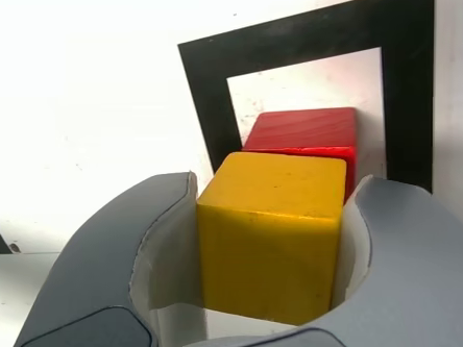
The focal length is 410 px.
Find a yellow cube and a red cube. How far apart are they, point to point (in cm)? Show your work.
Yellow cube: at (269, 208), depth ≈ 10.7 cm
Red cube: at (309, 132), depth ≈ 15.3 cm
Gap in the image plane ≈ 3.8 cm
Depth gap = 15.3 − 10.7 = 4.6 cm
Distance = √(gap in the image plane² + depth gap²) = √(3.8² + 4.6²) = 6.0 cm
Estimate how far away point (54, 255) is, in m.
0.28
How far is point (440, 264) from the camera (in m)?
0.07
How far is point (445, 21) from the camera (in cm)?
14.3
